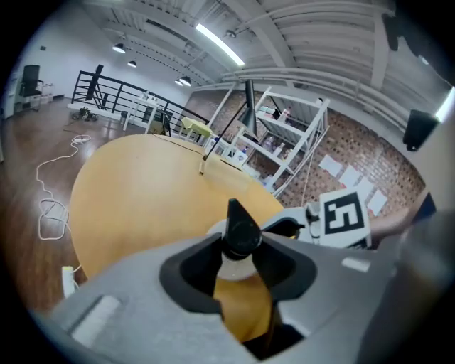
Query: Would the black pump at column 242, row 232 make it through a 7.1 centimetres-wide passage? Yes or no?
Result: Yes.
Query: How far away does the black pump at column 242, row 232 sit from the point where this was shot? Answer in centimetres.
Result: Approximately 9.0 centimetres.
